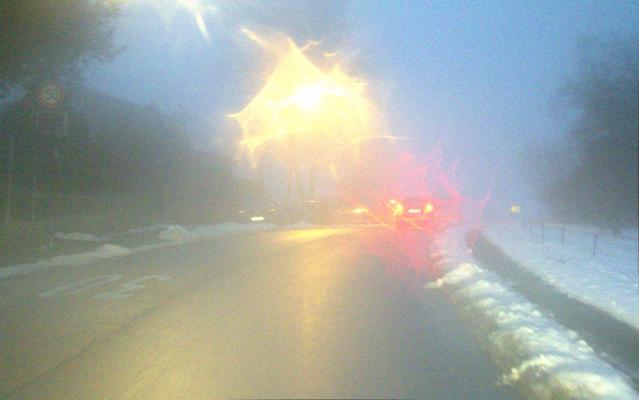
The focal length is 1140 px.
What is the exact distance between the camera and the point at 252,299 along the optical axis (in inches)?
569

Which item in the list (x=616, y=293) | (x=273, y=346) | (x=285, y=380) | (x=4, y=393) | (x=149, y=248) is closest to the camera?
(x=4, y=393)

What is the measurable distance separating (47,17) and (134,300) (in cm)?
1322

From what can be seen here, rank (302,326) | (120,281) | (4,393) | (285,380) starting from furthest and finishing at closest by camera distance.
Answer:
1. (120,281)
2. (302,326)
3. (285,380)
4. (4,393)

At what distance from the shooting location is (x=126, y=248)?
80.9 feet

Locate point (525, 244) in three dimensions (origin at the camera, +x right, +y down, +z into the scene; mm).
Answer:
(4393, 1013, 24066)

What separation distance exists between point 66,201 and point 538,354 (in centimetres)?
2405

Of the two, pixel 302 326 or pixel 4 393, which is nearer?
pixel 4 393

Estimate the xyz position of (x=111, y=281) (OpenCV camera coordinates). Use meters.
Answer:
(-3.08, 1.27, 17.08)

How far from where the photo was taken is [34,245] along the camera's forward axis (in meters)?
24.4

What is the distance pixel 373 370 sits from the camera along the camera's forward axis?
357 inches

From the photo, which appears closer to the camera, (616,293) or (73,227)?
(616,293)

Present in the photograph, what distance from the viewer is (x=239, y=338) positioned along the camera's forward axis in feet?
36.3

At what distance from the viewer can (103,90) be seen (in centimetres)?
2603

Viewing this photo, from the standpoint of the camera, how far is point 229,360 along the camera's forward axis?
9921 millimetres

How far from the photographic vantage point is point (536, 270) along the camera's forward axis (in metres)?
18.0

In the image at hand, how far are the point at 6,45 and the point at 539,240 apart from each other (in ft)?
40.0

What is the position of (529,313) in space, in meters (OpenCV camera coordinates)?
(2.16, 1.18, 11.60)

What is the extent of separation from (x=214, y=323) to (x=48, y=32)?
50.8ft

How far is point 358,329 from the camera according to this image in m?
11.7

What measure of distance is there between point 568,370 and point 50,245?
19.0m

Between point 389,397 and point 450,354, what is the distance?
2.12m
